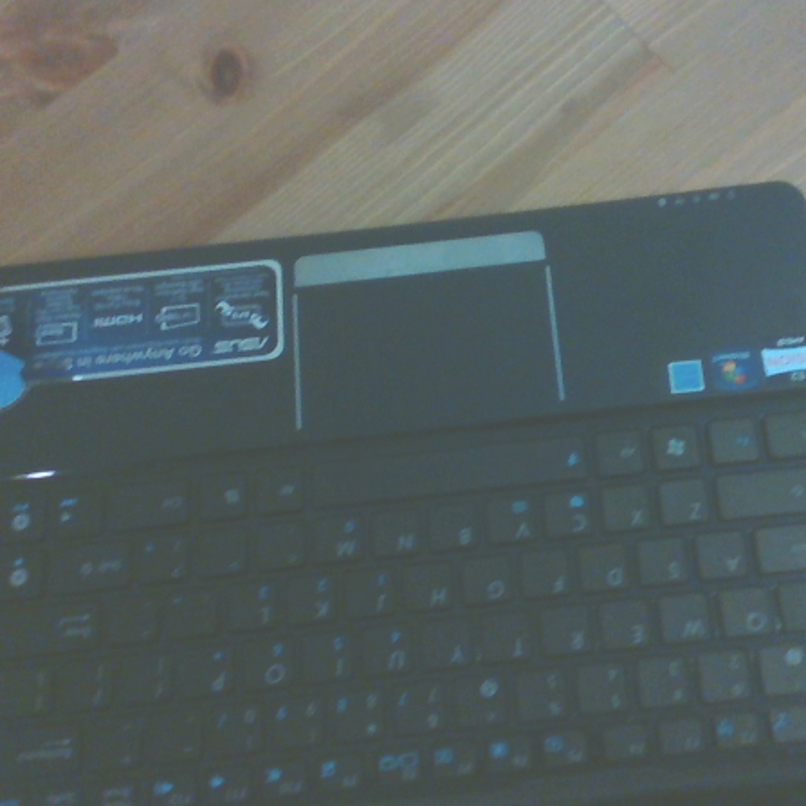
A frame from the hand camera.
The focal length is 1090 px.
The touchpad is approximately 0.084 m in width.
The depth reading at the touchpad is 0.353 m.
